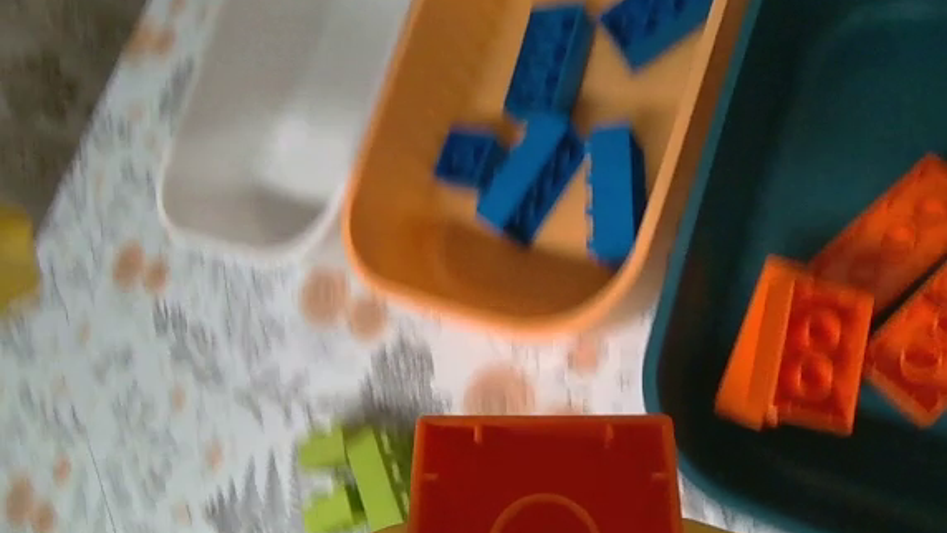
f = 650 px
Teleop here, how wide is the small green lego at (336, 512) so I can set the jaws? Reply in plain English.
The real width of the small green lego at (336, 512) is roughly 20 millimetres.
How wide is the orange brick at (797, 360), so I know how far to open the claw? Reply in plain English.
For the orange brick at (797, 360), the width is 44 millimetres.
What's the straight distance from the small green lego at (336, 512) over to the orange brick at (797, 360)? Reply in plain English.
From the small green lego at (336, 512) to the orange brick at (797, 360) it is 234 millimetres.
